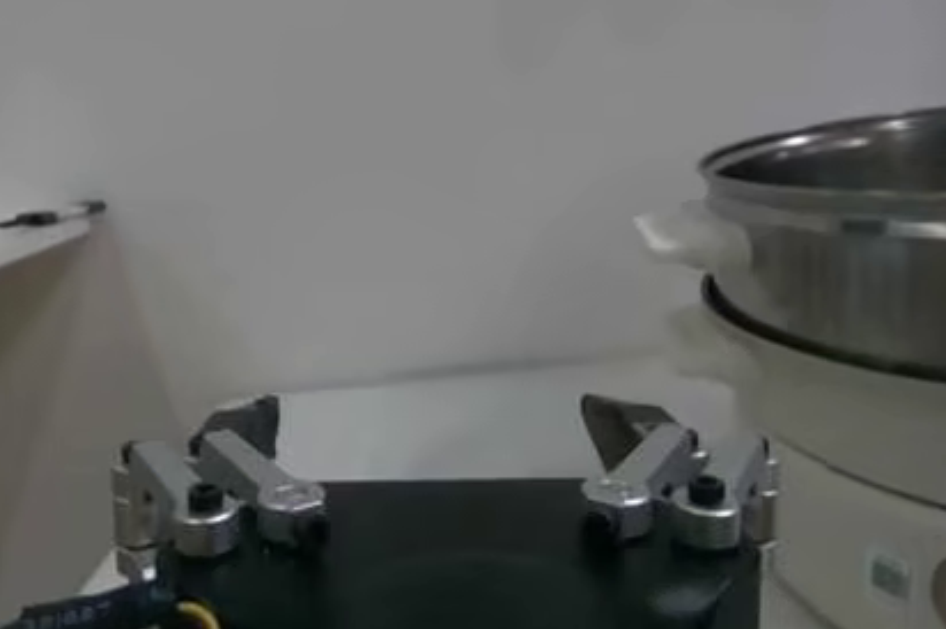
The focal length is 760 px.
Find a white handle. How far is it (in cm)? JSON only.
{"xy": [689, 237], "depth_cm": 37.0}
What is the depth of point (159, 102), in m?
0.74
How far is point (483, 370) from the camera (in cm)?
75.0
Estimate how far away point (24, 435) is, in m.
0.82
